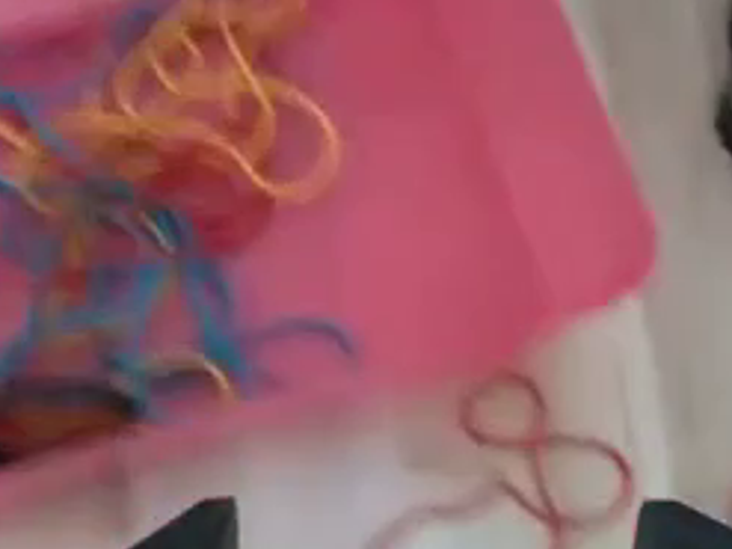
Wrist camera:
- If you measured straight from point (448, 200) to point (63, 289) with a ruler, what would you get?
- 0.136 meters.
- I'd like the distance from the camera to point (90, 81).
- 0.344 meters.
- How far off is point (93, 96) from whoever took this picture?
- 0.342 meters.
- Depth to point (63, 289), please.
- 0.318 meters.
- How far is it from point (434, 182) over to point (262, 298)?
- 0.075 meters.
